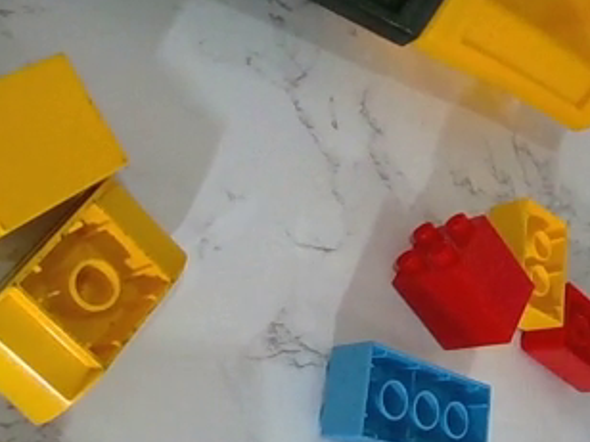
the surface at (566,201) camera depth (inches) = 15.1
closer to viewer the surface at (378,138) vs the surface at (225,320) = surface at (225,320)
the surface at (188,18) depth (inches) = 10.0
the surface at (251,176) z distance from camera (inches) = 10.1
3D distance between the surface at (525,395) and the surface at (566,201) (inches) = 4.3
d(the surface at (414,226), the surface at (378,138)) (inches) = 1.5
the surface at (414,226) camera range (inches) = 12.0
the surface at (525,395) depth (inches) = 12.9
